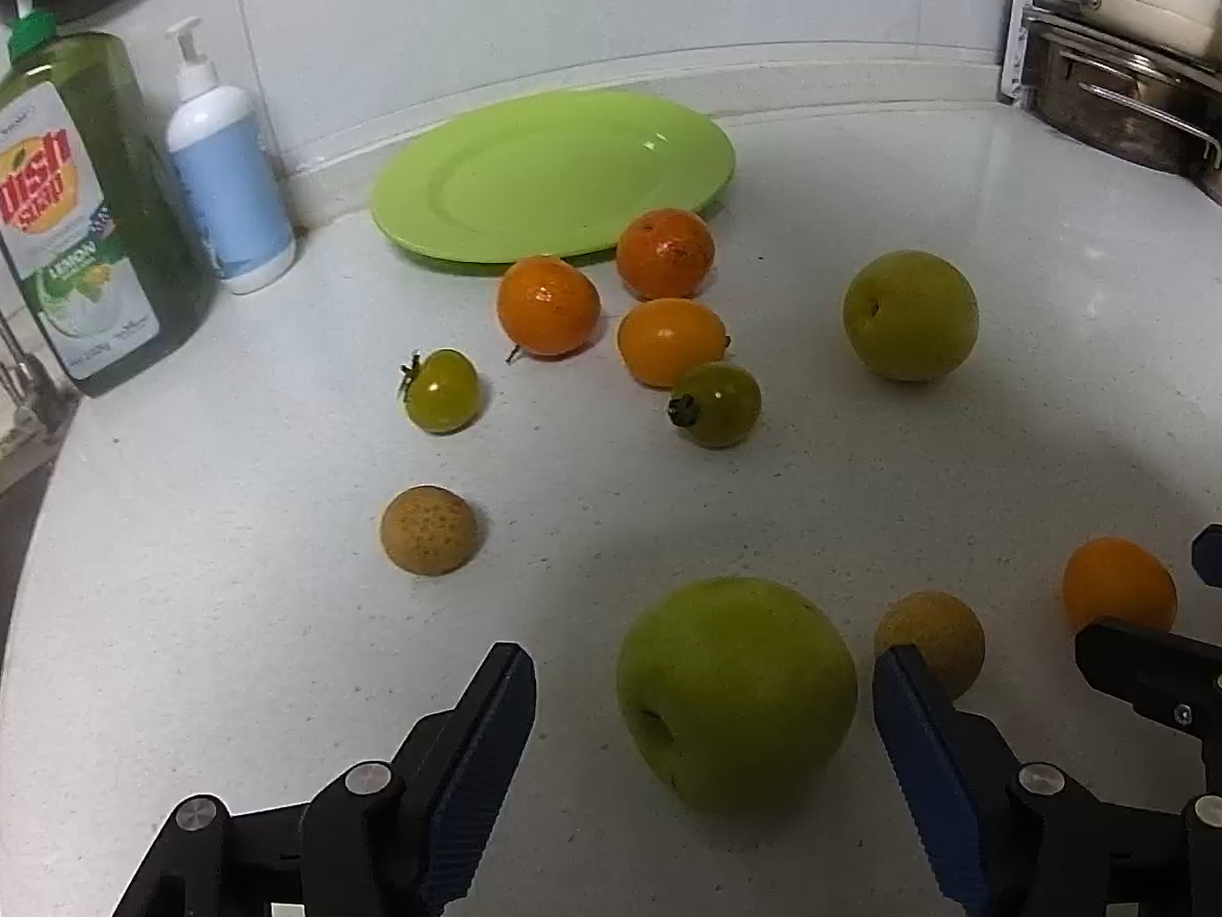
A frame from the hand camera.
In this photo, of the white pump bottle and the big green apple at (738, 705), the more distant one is the white pump bottle.
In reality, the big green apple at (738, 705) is 4 cm wide.
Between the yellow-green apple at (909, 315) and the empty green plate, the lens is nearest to the yellow-green apple.
